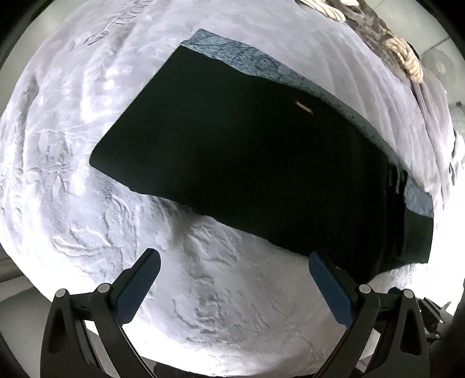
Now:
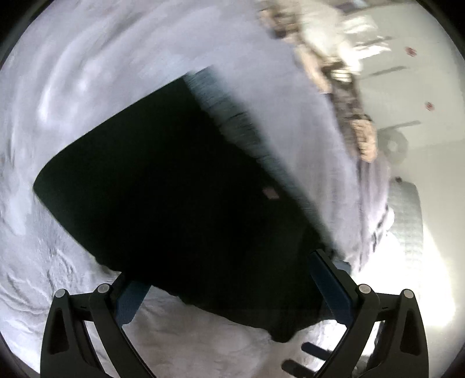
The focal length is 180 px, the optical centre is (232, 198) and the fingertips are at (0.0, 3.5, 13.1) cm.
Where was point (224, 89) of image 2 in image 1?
[224, 36]
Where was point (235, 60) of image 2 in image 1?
[231, 18]
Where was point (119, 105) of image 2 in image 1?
[142, 84]
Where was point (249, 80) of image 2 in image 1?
[251, 26]
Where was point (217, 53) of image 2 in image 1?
[210, 17]
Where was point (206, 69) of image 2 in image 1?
[200, 30]
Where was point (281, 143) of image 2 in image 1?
[307, 69]
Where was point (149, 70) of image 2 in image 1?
[156, 53]
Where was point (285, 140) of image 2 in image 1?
[312, 66]
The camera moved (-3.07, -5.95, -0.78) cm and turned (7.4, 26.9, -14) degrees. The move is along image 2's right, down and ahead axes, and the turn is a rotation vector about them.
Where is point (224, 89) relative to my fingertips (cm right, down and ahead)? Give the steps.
Same point in image 1: (224, 36)
Lens distortion: too large to triangulate
Estimated depth: about 19.8 cm
Right of the camera: about -1.0 cm
Down from the camera: about -13.7 cm
From the fingertips = (right, down, depth) - fingertips = (-1.0, -13.7, 19.8) - (0.0, 3.5, 13.1) = (-1.0, -17.2, 6.7) cm
Between the fingers? no
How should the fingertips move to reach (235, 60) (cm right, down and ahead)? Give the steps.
Same point in image 1: (231, 18)
Lens distortion: too large to triangulate
Estimated depth: about 21.4 cm
Right of the camera: about 0.5 cm
Down from the camera: about -20.8 cm
From the fingertips = (right, down, depth) - fingertips = (0.5, -20.8, 21.4) - (0.0, 3.5, 13.1) = (0.5, -24.3, 8.3) cm
Between the fingers? no
